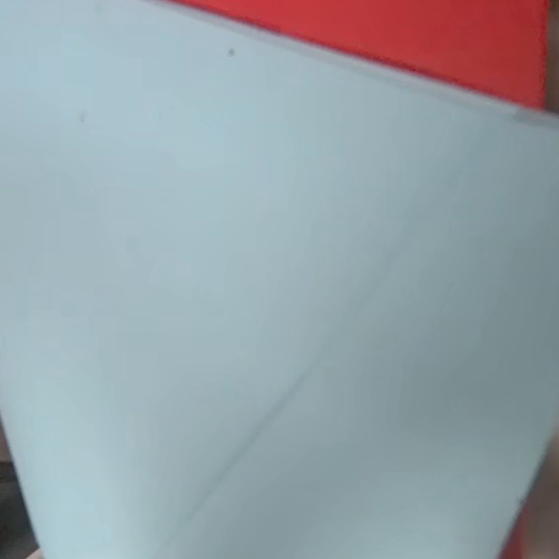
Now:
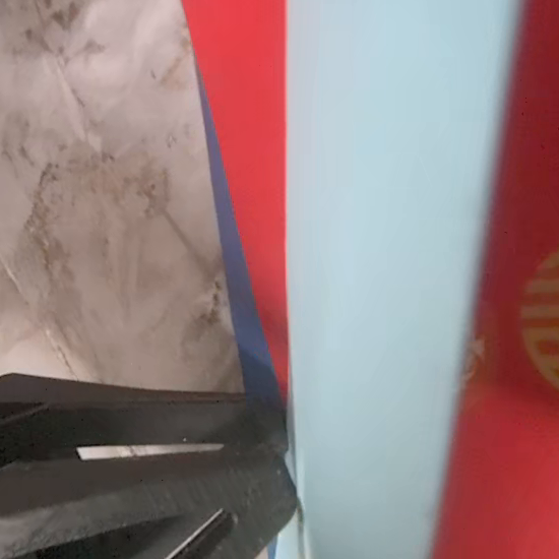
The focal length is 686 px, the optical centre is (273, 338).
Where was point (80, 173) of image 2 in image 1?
out of view
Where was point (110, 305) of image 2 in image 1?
out of view
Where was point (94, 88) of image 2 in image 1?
out of view
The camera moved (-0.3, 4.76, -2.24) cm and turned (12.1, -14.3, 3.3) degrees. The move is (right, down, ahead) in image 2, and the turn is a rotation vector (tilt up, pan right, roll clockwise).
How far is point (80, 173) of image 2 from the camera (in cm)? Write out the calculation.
In image 1: out of view, so can't triangulate
Depth ≈ 21.6 cm
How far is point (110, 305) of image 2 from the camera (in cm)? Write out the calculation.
In image 1: out of view, so can't triangulate
Depth ≈ 22.9 cm
